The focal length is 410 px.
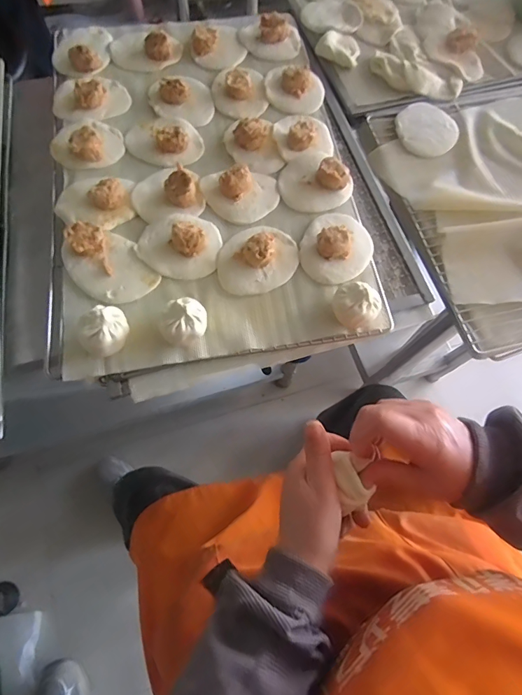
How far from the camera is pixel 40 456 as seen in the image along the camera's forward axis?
114.3 centimetres

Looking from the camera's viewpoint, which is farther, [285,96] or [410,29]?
[410,29]

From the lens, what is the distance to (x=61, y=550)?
44.99 inches

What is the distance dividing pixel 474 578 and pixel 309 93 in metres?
0.651

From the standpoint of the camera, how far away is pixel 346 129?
611mm

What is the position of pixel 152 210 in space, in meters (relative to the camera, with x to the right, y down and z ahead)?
(-0.140, -0.177, 0.526)

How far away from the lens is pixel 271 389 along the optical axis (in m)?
1.241

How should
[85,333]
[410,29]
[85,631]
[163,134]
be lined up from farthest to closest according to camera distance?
[85,631] > [410,29] > [163,134] > [85,333]

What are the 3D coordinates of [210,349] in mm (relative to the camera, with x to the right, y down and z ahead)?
(-57, 3, 462)

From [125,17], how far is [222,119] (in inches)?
63.24

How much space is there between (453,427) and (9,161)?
26.90 inches

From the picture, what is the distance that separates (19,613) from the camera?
104.2cm

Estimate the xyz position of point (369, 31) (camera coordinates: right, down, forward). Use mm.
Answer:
(182, -531, 686)

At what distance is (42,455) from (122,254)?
89.2 cm

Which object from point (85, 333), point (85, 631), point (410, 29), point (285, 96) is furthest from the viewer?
point (85, 631)

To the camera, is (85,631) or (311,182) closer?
(311,182)

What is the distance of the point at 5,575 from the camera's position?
3.500ft

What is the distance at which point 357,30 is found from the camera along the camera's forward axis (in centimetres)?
68.7

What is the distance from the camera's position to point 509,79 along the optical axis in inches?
26.20

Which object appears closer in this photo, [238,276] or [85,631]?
[238,276]

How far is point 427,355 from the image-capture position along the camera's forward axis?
3.841 feet

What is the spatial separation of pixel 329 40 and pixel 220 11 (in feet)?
4.458

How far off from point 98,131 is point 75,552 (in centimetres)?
110.8
